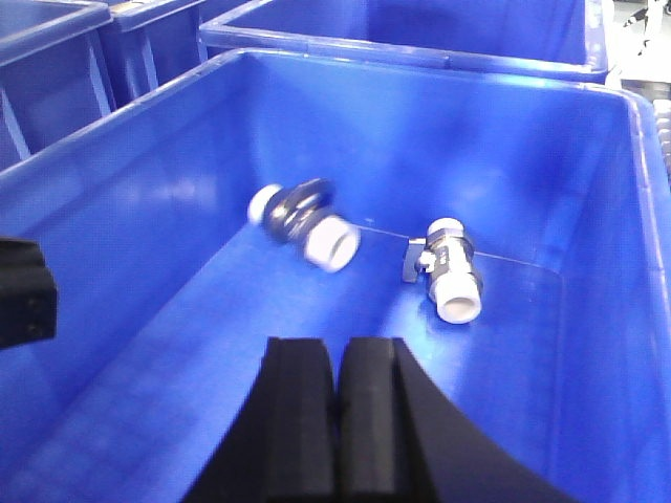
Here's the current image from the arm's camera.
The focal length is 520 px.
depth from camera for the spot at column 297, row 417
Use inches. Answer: Along the camera's viewing axis, the spot at column 297, row 417 is 3 inches out.
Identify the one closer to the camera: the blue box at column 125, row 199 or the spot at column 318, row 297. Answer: For the blue box at column 125, row 199 versus the spot at column 318, row 297, closer to the camera is the blue box at column 125, row 199.
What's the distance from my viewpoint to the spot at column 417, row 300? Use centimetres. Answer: The z-distance from the camera to the spot at column 417, row 300 is 39 centimetres.
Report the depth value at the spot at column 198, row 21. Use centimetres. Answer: The depth of the spot at column 198, row 21 is 62 centimetres.
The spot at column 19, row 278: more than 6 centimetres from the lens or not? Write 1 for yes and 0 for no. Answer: 1
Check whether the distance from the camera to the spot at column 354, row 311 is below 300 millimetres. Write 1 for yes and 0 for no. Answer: 0
